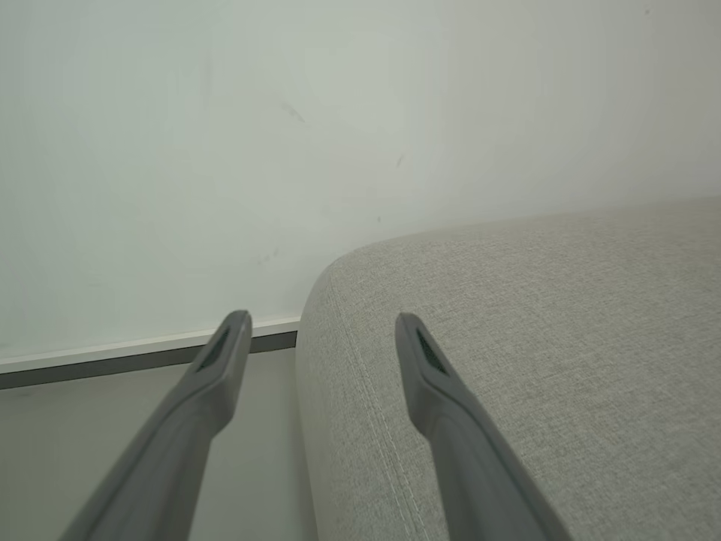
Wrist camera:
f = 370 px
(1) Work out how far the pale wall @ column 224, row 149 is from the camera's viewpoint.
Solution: around 51.6cm
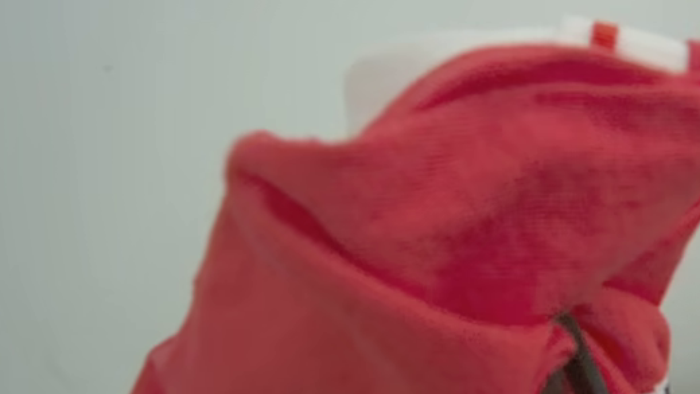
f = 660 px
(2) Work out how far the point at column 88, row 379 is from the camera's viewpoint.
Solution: around 58.7cm
